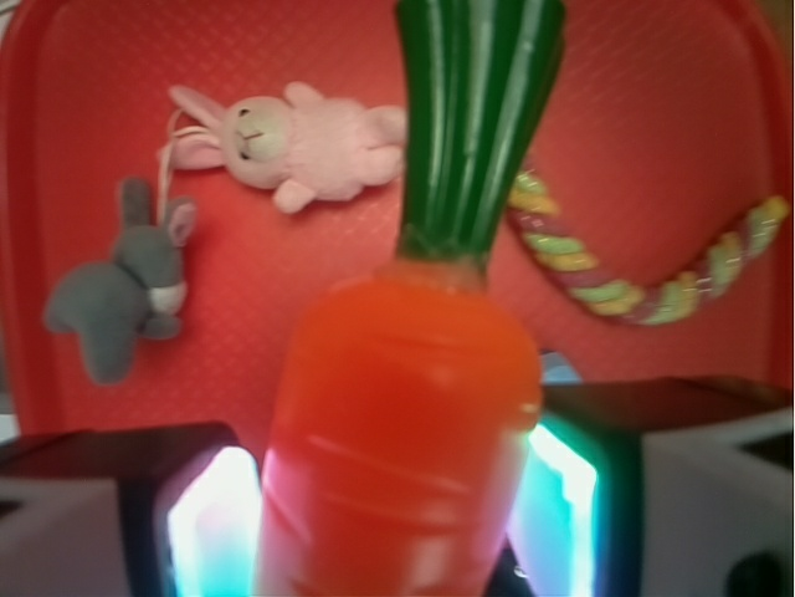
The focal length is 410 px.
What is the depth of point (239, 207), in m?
0.198
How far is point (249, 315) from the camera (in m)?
0.204
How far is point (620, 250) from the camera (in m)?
0.202
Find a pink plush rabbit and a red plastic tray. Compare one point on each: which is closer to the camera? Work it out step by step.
Pink plush rabbit: pixel (311, 146), depth ≈ 16.5 cm
Red plastic tray: pixel (663, 137), depth ≈ 19.8 cm
Compare the depths: 16.5 < 19.8
Closer: pink plush rabbit
